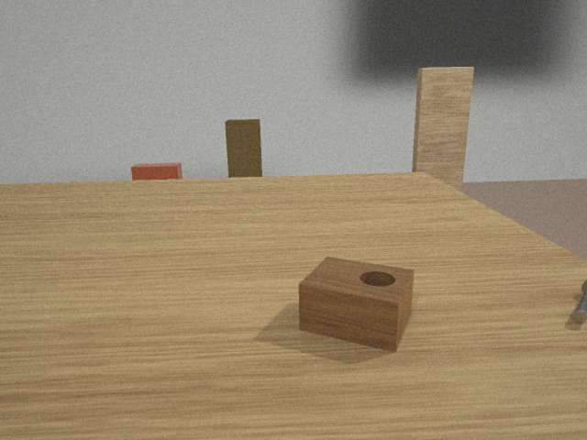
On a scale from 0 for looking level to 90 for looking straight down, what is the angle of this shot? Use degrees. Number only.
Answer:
17
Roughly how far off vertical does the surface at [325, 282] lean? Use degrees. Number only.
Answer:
90
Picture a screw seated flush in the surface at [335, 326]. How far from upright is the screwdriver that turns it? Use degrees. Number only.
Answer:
90
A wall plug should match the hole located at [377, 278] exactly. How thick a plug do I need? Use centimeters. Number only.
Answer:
2.3
